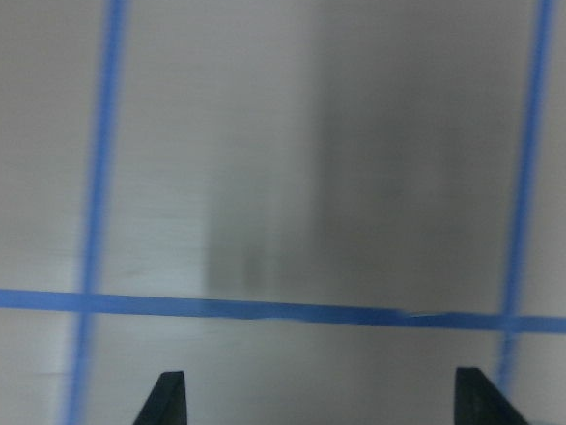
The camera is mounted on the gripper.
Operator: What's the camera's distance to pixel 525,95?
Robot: Its depth is about 26.0 centimeters.
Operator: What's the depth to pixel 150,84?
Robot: Somewhere near 23.8 centimeters.
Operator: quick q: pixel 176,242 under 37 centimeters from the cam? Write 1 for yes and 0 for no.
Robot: 1
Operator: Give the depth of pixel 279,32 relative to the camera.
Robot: Maybe 24.4 centimeters.
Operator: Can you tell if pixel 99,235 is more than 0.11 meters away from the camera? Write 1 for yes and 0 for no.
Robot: 1
